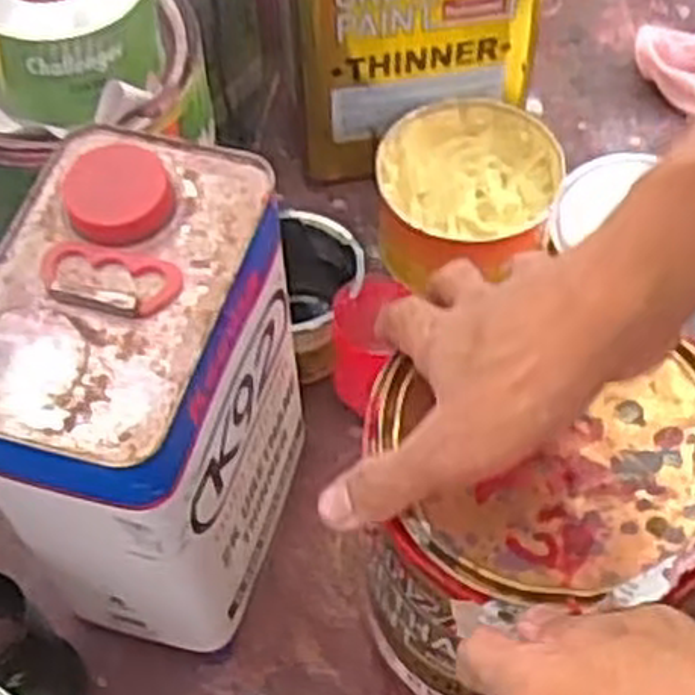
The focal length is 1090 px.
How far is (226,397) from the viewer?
0.510m

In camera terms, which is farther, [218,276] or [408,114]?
[408,114]

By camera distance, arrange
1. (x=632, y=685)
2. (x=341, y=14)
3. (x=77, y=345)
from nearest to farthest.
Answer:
(x=632, y=685)
(x=77, y=345)
(x=341, y=14)

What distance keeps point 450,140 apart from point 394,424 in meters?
0.369

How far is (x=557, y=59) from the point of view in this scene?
0.904 m

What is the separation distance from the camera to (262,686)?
0.622 meters

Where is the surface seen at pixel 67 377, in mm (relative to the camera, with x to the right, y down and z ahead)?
(-116, 13, 453)

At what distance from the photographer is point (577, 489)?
0.465 m

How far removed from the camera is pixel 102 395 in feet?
1.466

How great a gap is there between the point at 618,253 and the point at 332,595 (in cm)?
36.2

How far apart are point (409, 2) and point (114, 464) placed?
0.405 meters

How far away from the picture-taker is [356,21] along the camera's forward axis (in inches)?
28.26

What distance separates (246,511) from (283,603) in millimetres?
96

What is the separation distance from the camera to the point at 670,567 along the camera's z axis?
0.437m

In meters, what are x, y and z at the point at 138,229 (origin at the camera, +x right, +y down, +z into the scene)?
(-0.092, -0.051, 0.491)

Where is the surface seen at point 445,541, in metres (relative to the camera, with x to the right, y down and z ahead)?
(0.041, 0.081, 0.448)

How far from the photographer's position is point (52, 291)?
47.5 centimetres

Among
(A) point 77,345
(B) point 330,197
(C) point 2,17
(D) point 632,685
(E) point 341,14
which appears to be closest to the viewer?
(D) point 632,685

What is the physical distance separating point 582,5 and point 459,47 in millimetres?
236

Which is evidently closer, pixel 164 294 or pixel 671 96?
pixel 164 294

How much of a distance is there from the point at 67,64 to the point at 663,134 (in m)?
0.467

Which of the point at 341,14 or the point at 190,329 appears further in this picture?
the point at 341,14

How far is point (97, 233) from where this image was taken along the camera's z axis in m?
0.491
